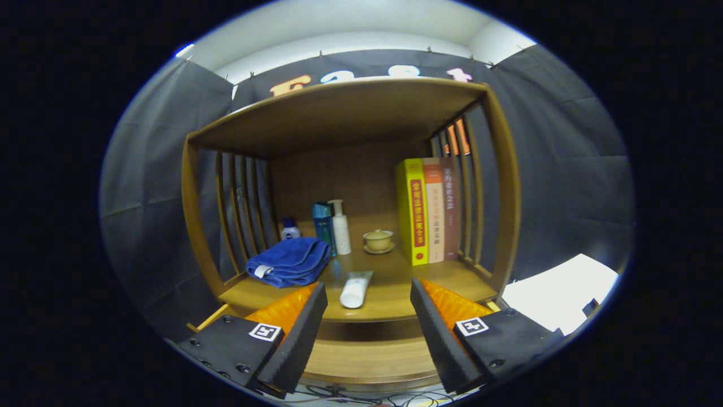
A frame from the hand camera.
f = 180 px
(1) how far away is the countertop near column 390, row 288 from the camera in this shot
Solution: about 32.2 cm
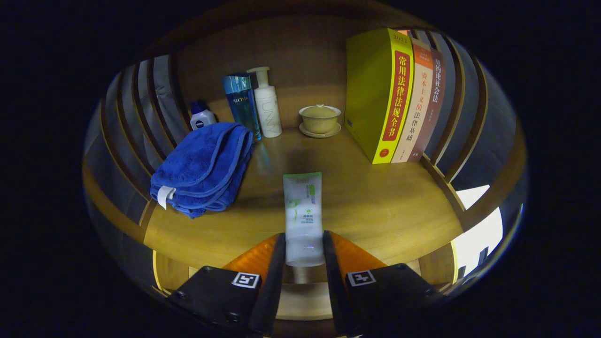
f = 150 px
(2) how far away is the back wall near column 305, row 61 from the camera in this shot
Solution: about 23.4 cm
